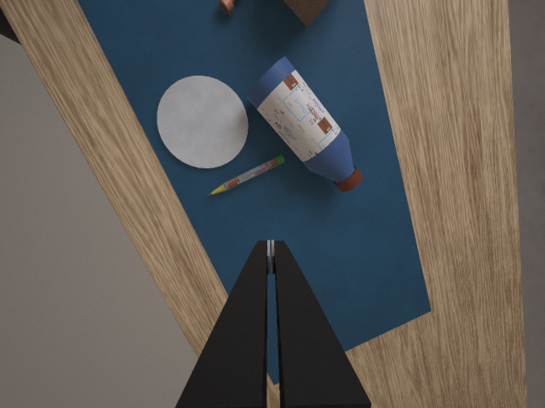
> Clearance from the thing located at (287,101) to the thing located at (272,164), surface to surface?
About 14mm.
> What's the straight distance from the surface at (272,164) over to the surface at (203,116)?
About 91mm.
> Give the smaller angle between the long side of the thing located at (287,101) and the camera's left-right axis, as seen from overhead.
About 47°.
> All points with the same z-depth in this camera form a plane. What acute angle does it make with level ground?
About 15°.
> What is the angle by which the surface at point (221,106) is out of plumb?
About 90°.
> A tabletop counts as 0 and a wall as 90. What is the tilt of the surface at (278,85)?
About 8°.
